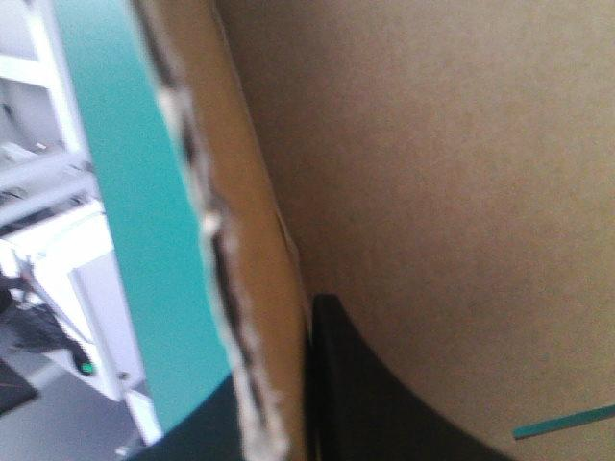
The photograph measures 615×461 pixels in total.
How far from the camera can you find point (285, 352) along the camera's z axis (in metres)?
0.09

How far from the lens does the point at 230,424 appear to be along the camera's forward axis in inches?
2.62

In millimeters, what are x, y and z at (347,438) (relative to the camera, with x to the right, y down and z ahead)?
(6, 30, 62)

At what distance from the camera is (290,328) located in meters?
0.10

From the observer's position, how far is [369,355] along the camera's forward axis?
0.288 ft

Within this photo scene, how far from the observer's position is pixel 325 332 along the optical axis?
0.314 ft

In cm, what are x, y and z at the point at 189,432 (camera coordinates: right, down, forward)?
(-1.5, 3.0, 6.4)

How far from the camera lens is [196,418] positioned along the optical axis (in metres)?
0.07

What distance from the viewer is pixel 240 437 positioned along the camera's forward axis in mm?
63

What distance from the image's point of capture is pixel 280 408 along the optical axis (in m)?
0.07

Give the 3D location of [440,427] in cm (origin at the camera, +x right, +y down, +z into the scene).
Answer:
(1.9, 3.0, 6.5)

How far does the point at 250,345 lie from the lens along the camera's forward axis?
0.08 m
